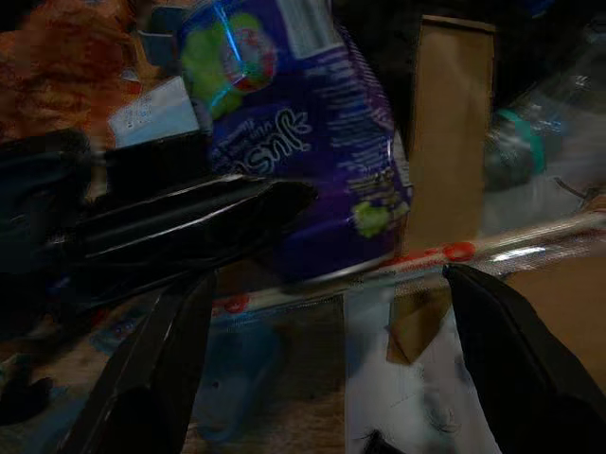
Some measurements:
The real-world distance between the spot at pixel (36, 87) and the spot at pixel (343, 238) is approximately 260 millimetres.
From the lens, the spot at pixel (319, 132) is about 103 millimetres away.
Measured from the camera, the closer of the spot at pixel (343, 238) and the spot at pixel (36, 87) is the spot at pixel (343, 238).
Measured from the camera, the spot at pixel (319, 150) is 105 millimetres away.
The depth at the spot at pixel (311, 115) is 102 millimetres.
The spot at pixel (422, 121) lies at roughly 144 millimetres from the camera.
